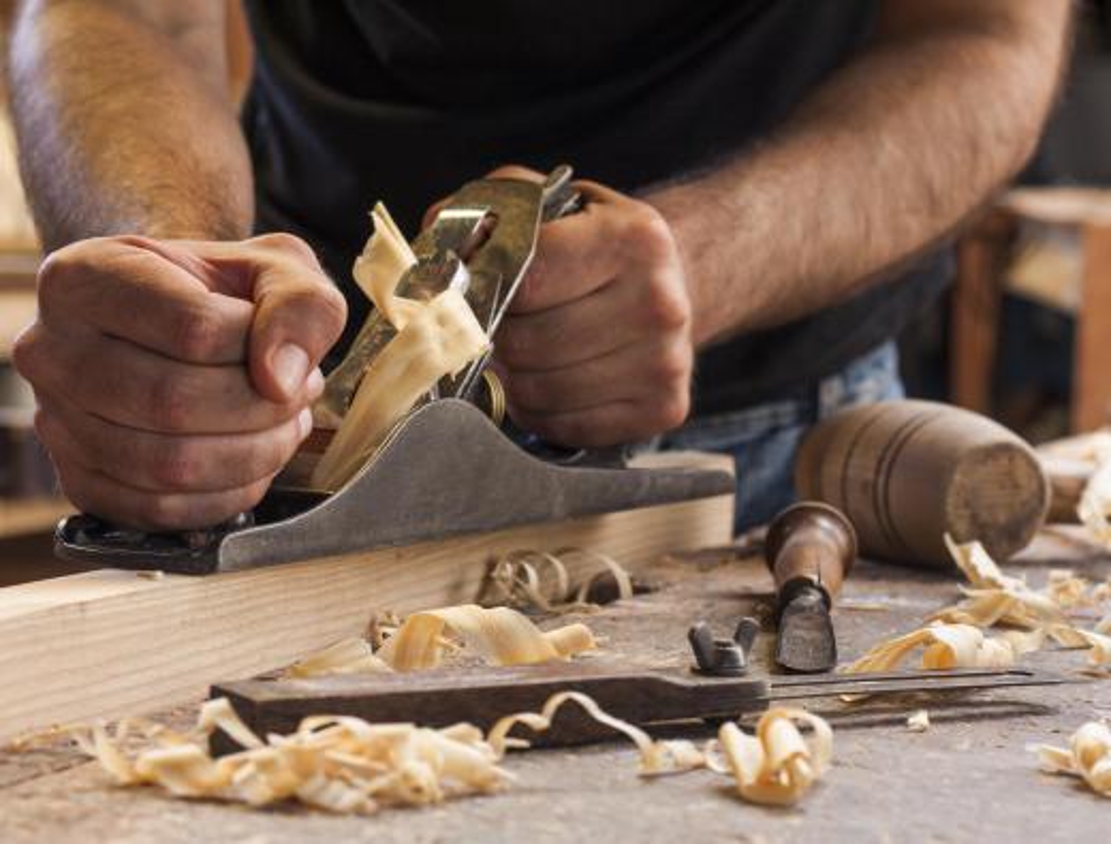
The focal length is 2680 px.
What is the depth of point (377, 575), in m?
0.906
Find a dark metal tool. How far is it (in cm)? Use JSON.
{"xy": [571, 676], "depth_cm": 75.9}
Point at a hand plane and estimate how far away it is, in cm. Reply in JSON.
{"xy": [428, 443], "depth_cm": 91.1}
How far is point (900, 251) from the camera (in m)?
1.221
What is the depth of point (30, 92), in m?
1.162
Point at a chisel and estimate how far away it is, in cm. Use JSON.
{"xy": [808, 582], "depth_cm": 89.7}
